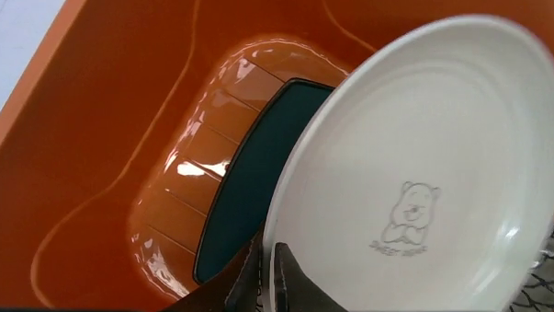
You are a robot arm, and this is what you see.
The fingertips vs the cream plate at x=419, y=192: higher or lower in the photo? lower
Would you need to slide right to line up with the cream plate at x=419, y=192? yes
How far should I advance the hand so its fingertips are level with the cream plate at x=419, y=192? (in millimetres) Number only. 38
